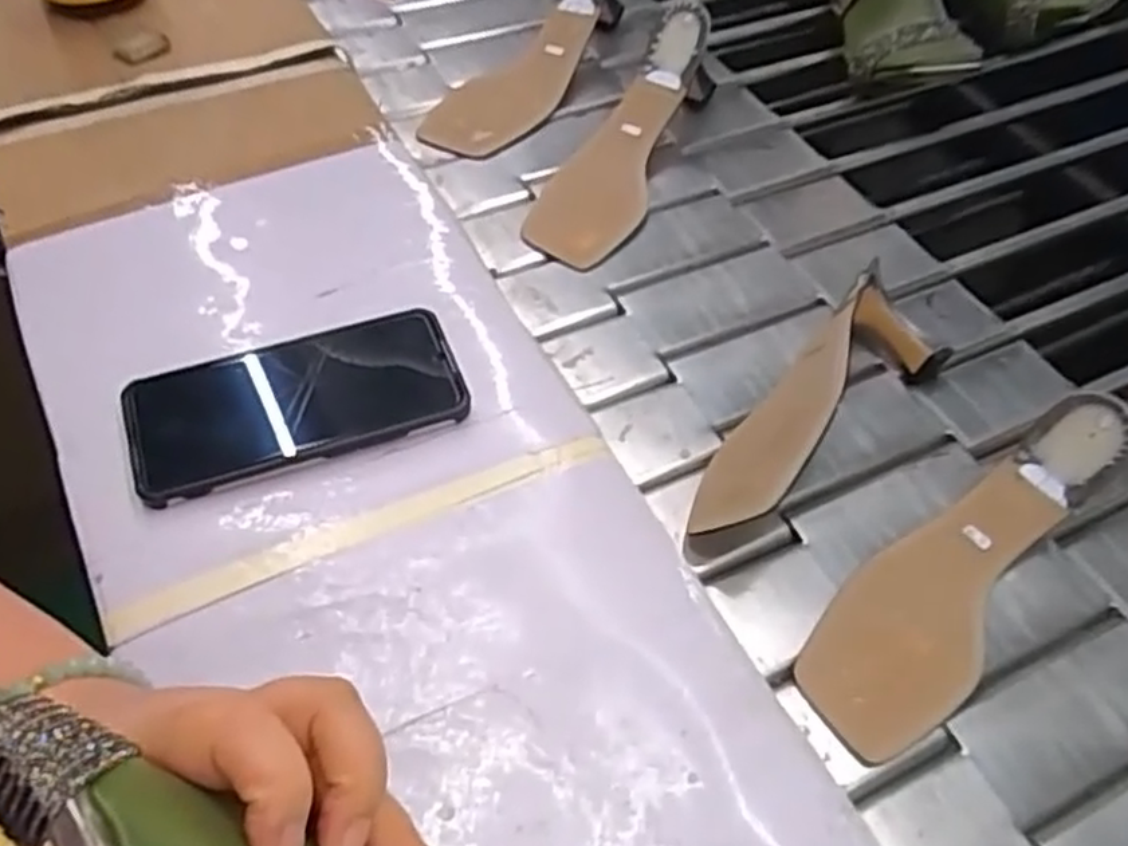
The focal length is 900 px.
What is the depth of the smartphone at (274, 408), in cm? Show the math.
Edge pixels: (128, 449), (452, 355)
Physical size across the line of sight ≈ 17.2 cm
Apparent size = √((452 − 128)² + (449 − 355)²) = 337 px
Depth = focal length × physical size / apparent size = 900 × 17.2 / 337 = 45.9 cm
